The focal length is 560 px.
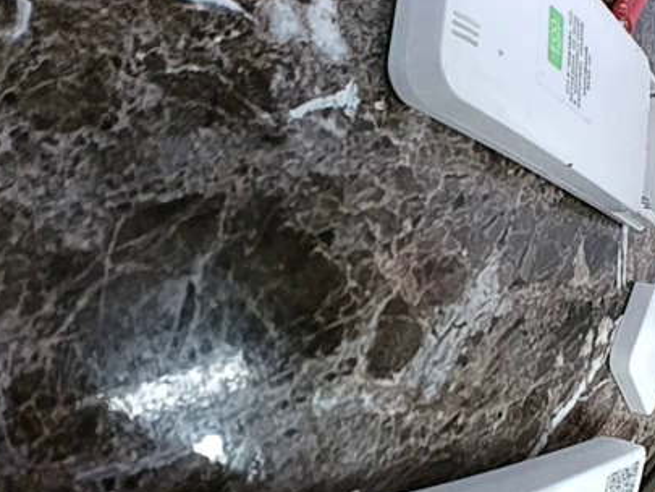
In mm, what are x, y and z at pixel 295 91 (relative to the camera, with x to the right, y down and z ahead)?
(-6, -28, 97)

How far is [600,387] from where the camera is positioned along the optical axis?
18.7cm

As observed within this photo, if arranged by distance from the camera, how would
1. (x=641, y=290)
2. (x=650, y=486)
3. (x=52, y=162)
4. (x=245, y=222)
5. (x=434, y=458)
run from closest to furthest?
(x=52, y=162) → (x=245, y=222) → (x=434, y=458) → (x=641, y=290) → (x=650, y=486)

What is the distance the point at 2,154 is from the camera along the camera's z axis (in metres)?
0.07

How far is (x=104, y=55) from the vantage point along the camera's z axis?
7.6 cm

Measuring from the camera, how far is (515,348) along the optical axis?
14.6 cm

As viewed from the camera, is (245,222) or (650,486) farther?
(650,486)

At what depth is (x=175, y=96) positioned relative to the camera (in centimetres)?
8.3

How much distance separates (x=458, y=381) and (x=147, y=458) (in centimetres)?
7.8

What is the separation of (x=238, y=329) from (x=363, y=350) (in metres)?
0.03

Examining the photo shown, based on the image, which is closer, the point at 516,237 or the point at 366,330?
the point at 366,330

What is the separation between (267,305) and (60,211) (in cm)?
3.9

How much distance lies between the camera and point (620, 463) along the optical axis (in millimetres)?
153

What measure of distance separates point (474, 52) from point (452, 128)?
21 millimetres

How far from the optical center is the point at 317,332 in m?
0.10

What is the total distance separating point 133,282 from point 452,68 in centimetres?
6.6

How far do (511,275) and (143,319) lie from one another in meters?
0.10

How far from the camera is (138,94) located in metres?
0.08

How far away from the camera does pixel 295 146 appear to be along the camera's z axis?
0.320 ft

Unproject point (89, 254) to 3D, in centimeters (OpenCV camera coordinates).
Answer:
(-3.5, 0.1, 7.7)

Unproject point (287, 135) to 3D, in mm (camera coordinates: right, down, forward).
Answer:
(-7, -19, 96)

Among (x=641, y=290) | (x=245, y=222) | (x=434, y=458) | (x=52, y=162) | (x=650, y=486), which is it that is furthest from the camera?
(x=650, y=486)

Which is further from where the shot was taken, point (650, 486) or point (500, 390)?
point (650, 486)
